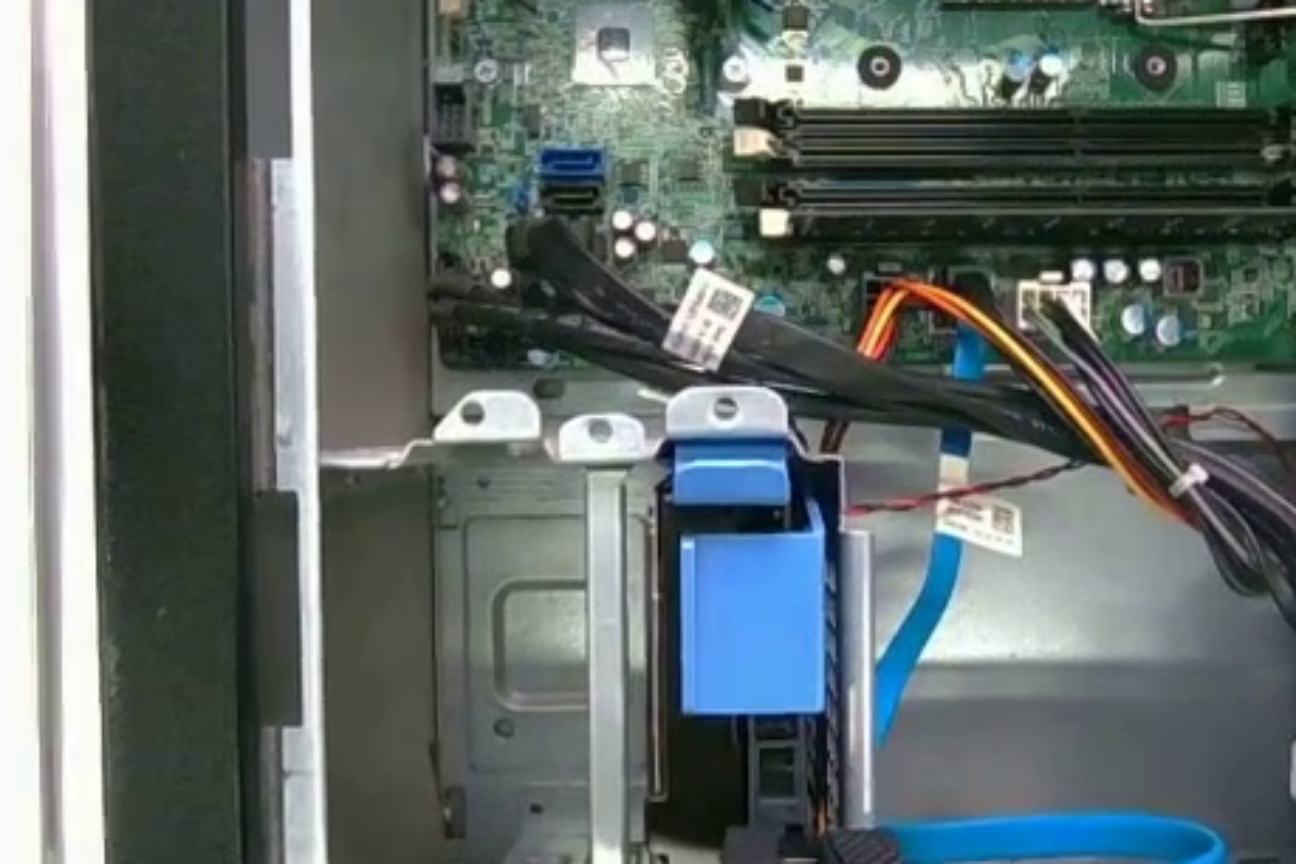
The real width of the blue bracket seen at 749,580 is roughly 2 cm.
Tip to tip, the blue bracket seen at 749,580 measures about 4 cm.
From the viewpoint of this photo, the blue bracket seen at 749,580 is 16 cm away.
